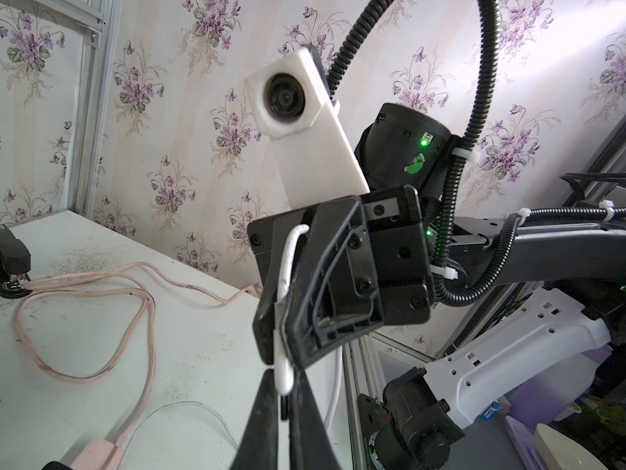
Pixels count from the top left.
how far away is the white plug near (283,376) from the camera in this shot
79 millimeters
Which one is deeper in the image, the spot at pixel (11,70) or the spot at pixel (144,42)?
the spot at pixel (144,42)
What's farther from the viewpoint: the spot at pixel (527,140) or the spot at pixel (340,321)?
the spot at pixel (527,140)
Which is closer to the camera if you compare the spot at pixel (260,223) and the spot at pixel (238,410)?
the spot at pixel (260,223)
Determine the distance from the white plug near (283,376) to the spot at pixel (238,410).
375 millimeters
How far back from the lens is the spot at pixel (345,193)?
159 millimeters
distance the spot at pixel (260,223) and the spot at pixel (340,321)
76 millimeters
